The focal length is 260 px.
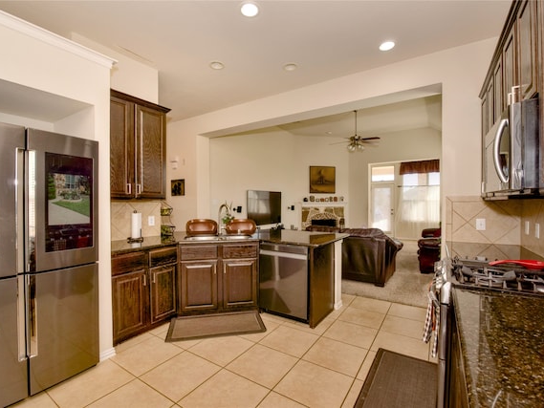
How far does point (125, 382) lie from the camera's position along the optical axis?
196 cm

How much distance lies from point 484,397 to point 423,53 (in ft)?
10.7

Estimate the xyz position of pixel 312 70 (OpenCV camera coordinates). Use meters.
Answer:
(0.48, -1.61, 3.17)

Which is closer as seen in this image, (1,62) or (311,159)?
(1,62)

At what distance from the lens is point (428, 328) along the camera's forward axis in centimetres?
176

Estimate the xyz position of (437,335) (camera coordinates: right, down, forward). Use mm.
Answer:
(963, 770, 1566)

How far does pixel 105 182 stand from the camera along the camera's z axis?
2259mm

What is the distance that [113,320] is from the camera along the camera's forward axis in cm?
235

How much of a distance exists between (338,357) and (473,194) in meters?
2.02

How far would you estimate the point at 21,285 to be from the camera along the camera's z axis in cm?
171

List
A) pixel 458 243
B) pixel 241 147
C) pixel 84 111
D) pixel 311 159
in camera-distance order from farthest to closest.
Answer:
pixel 311 159
pixel 241 147
pixel 458 243
pixel 84 111

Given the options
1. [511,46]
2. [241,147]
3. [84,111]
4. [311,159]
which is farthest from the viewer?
[311,159]

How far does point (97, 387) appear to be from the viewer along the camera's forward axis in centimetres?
190

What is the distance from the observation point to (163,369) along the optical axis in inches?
83.4

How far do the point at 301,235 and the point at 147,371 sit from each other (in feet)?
6.99

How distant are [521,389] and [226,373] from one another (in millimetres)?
1974

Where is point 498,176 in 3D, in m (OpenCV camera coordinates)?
(1.19, -0.15, 1.42)

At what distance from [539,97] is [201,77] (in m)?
3.24

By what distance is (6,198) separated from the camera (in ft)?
5.38

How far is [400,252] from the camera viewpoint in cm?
687

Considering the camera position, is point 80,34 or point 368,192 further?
point 368,192

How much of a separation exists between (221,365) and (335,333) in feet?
3.95
